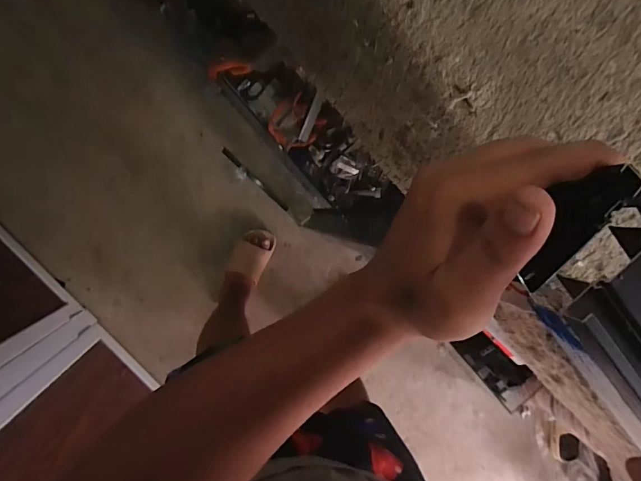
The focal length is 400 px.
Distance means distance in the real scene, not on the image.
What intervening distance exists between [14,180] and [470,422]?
1583 mm

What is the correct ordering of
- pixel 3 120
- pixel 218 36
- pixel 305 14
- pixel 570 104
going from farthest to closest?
pixel 3 120, pixel 218 36, pixel 305 14, pixel 570 104

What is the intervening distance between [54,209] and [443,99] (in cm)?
125.7

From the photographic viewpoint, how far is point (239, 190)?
1152 mm

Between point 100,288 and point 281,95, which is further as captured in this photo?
point 100,288

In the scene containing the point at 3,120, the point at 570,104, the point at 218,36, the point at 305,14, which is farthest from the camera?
the point at 3,120

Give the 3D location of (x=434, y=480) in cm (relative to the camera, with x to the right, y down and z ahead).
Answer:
(37.0, 77.9, 131.6)

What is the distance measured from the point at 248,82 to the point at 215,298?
593mm

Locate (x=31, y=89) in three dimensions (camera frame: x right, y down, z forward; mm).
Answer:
(-792, -415, 1077)

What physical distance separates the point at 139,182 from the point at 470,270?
1158mm

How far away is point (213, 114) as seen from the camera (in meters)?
1.125

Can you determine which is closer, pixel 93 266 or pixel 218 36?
pixel 218 36

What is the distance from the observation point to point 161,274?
3.781ft

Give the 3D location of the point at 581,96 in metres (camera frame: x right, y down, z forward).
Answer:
(0.267, -0.148, 0.419)

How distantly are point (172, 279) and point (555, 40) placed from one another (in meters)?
1.046

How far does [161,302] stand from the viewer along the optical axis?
1.146 meters

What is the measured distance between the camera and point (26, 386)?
772 millimetres

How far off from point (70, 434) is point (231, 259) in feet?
1.793

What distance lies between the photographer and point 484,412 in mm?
1320

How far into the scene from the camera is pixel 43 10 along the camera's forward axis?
1061 millimetres

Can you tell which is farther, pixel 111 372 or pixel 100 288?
pixel 100 288

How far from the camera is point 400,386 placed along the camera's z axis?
126.9cm

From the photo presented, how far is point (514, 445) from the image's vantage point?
1369mm
